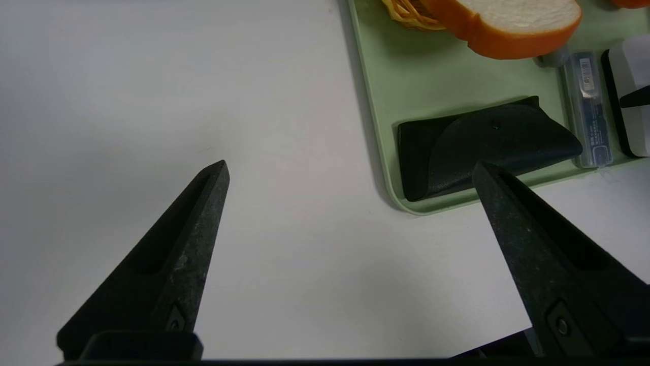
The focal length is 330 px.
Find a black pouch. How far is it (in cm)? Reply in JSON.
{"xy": [482, 145], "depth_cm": 28.4}
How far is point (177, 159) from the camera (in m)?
0.267
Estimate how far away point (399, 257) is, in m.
0.305
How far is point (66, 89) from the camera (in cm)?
25.3
